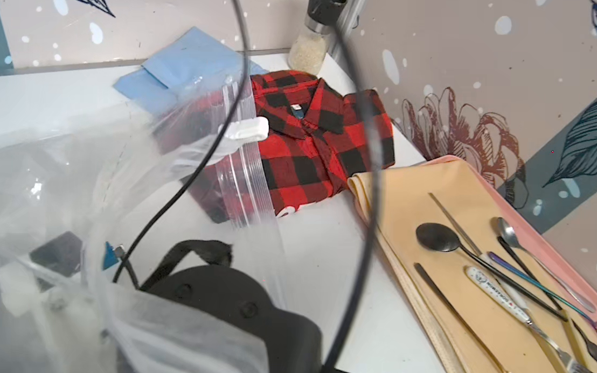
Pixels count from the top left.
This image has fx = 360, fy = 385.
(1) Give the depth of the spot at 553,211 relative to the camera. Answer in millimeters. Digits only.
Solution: 564
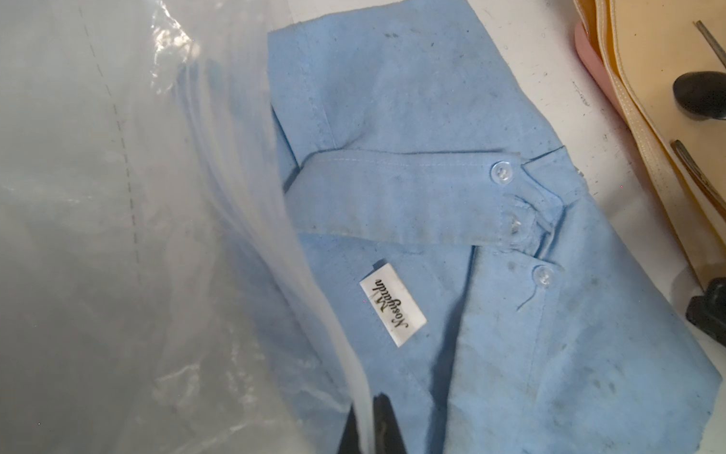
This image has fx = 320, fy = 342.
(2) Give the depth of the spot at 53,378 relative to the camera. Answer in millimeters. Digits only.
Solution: 137
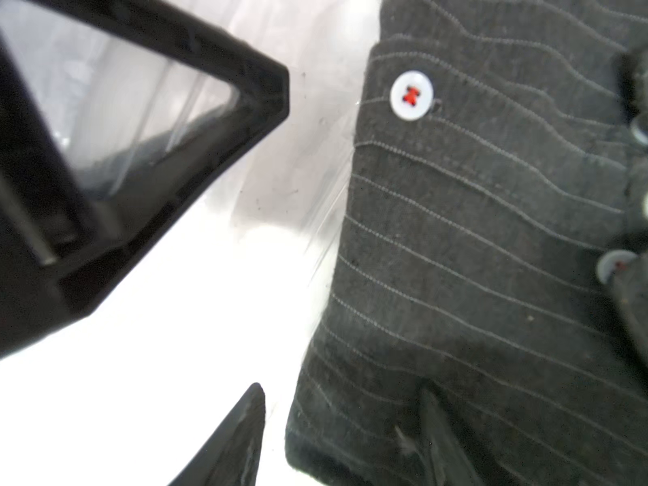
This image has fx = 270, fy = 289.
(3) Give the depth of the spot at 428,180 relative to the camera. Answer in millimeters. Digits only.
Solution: 88
